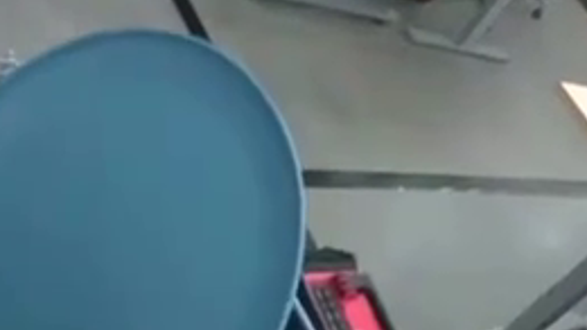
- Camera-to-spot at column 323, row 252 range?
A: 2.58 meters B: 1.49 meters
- B: 1.49 meters
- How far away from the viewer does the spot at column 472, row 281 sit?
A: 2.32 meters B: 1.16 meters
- A: 2.32 meters
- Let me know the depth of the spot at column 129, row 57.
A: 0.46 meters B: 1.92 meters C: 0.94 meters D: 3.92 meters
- A: 0.46 meters
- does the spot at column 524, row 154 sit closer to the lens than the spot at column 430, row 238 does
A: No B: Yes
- A: No
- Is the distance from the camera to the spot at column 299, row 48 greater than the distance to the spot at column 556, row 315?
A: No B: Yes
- B: Yes
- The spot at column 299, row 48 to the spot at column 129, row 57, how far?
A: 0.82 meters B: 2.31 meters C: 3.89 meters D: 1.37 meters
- B: 2.31 meters
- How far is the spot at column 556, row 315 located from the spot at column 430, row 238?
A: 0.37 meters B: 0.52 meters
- B: 0.52 meters
